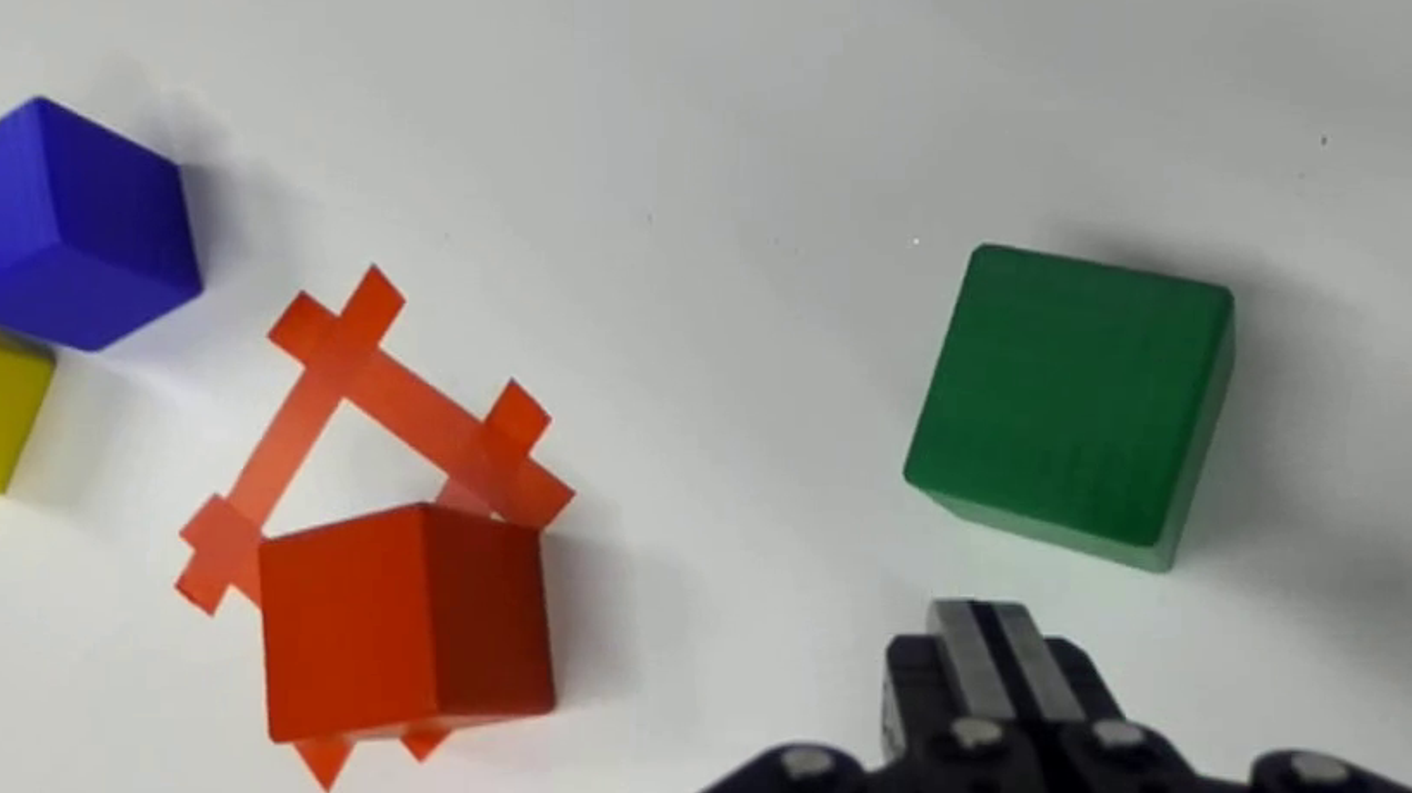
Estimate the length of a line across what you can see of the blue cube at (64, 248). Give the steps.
Real size ≈ 7.6 cm
Endpoints: (35, 98), (84, 350)
Size in pixels = √((84 − 35)² + (350 − 98)²) = 257 px
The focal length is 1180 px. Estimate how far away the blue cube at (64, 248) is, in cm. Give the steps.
Distance = focal length × real size ÷ size in pixels = 1180 × 7.6 ÷ 257 = 34.9 cm
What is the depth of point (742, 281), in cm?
30.3
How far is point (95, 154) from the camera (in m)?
0.35
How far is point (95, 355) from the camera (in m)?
0.39
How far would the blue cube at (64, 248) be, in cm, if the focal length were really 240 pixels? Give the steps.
Distance = focal length × real size ÷ size in pixels = 240 × 7.6 ÷ 257 = 7.1 cm
